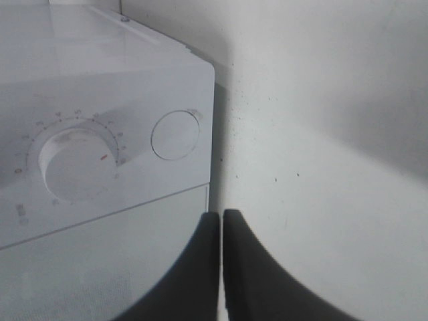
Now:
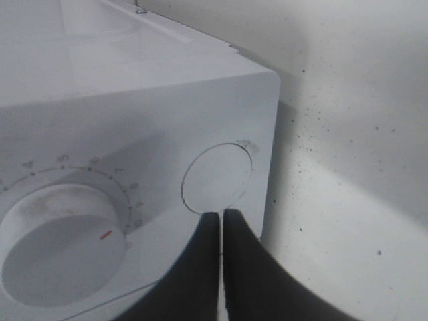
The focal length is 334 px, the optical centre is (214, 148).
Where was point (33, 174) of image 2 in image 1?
[61, 120]
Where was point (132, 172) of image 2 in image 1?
[119, 124]
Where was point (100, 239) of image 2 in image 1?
[100, 160]
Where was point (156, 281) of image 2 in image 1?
[135, 205]
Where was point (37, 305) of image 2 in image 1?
[61, 202]
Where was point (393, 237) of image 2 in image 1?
[280, 164]
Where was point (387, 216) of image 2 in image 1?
[277, 152]
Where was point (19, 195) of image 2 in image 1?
[51, 133]
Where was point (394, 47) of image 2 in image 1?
[275, 49]
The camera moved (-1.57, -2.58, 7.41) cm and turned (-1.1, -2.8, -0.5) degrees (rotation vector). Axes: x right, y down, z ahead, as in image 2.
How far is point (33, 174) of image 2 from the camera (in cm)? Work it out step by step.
Same point in image 1: (61, 120)
Lens distortion: small
Without the rotation = (61, 120) rotated by (1.1, 2.8, 0.5) degrees = (80, 113)
Parallax in y = 113 - 174 = -61 px
Pixels from centre = 113 - 148 = -35 px
Depth = (focal length * move down - pixels from centre * move ahead) / parallax = (334 * (-2.58) - (-35) * 7.41) / (-61) = (-861.72 - (-259.35)) / (-61) = -602.37 / (-61) = 9.9 cm
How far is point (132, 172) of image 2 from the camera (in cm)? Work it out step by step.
Same point in image 1: (119, 124)
Lens distortion: small
Without the rotation = (119, 124) rotated by (1.1, 2.8, 0.5) degrees = (137, 117)
Parallax in y = 117 - 172 = -55 px
Pixels from centre = 117 - 148 = -31 px
Depth = (focal length * move down - pixels from centre * move ahead) / parallax = (334 * (-2.58) - (-31) * 7.41) / (-55) = (-861.72 - (-229.71)) / (-55) = -632.01 / (-55) = 11.5 cm
